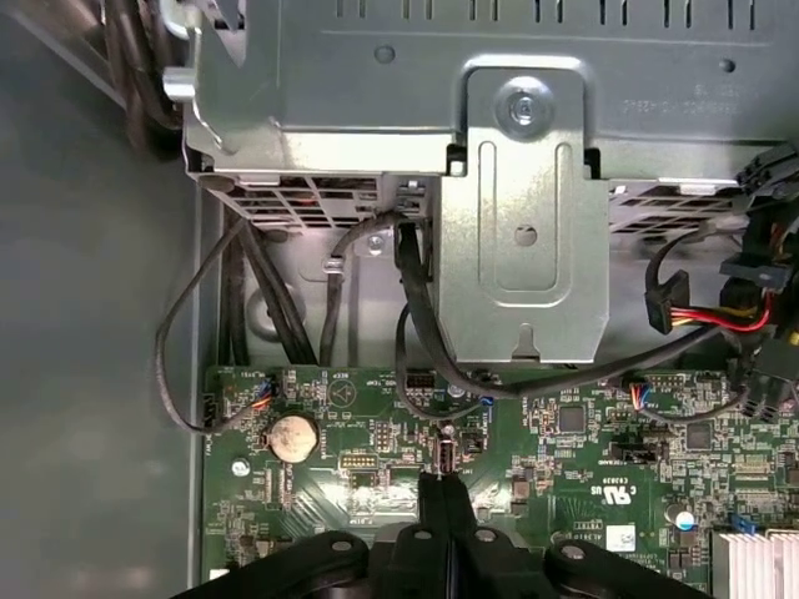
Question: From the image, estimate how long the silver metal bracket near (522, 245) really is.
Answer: 0.082 meters

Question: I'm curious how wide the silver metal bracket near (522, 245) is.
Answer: 0.049 meters

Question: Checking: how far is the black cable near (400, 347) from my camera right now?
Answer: 0.224 meters

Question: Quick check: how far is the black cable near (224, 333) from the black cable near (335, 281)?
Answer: 0.057 meters

